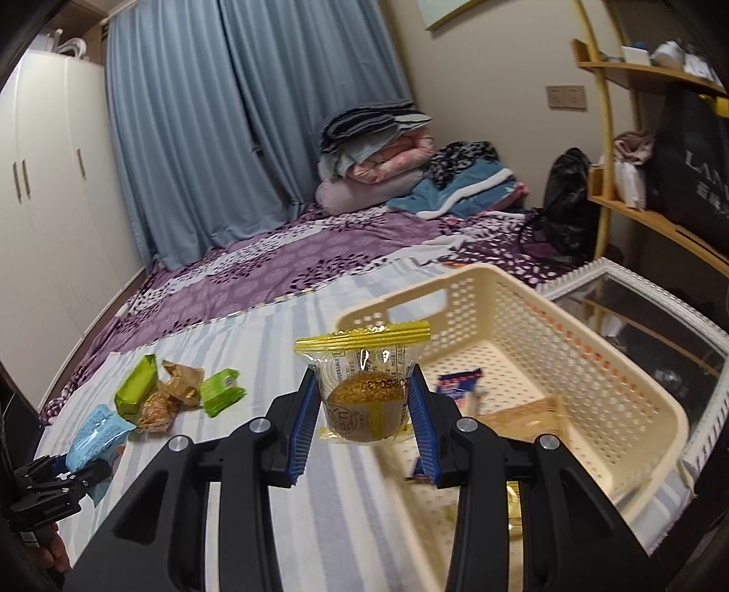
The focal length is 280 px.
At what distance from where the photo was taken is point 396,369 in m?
0.106

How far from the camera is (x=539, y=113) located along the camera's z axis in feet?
2.319

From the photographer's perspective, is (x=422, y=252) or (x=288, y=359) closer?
(x=288, y=359)

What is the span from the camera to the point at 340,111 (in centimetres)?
112.6

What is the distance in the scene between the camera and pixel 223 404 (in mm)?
342

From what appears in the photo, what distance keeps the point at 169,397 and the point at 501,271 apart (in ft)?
1.623

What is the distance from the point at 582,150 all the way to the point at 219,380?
115.0cm

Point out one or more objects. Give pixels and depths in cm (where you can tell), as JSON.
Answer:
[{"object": "basket", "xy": [656, 410]}, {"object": "wrapped muffin", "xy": [362, 401], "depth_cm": 10.2}]

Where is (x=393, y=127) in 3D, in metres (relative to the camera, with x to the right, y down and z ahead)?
(0.141, -0.809, 1.133)

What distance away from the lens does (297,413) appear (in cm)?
8.4

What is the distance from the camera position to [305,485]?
0.749 ft

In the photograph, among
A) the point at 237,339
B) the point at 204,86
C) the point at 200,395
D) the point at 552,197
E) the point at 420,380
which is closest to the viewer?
the point at 420,380

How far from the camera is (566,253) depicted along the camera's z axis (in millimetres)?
619

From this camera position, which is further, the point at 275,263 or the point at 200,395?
the point at 275,263

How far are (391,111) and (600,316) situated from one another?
1235 mm

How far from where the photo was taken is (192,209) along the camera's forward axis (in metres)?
1.346

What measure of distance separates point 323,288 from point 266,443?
2.371 ft

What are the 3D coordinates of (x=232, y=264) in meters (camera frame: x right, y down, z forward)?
(-0.599, -0.162, 1.177)
